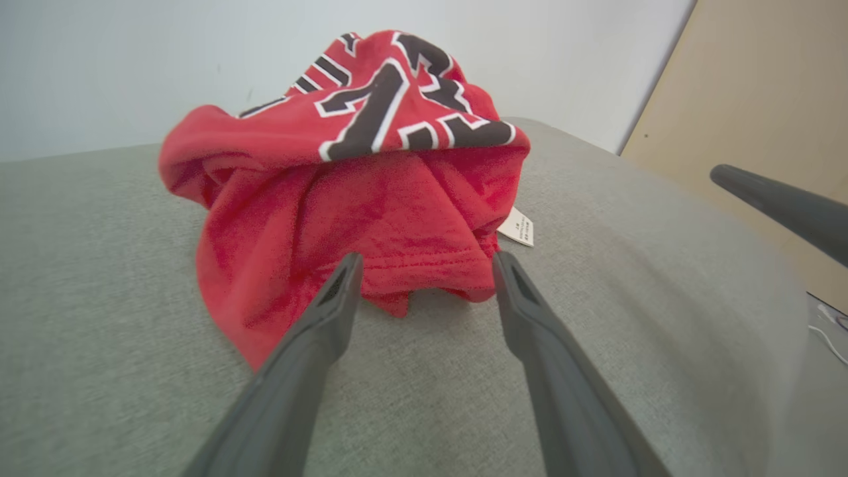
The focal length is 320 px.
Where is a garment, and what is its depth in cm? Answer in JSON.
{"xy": [366, 166], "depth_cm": 13.1}
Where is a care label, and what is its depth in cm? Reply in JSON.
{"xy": [517, 227], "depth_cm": 24.9}
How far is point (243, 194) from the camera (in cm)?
12.5
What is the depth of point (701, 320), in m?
0.23
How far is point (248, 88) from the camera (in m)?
0.45
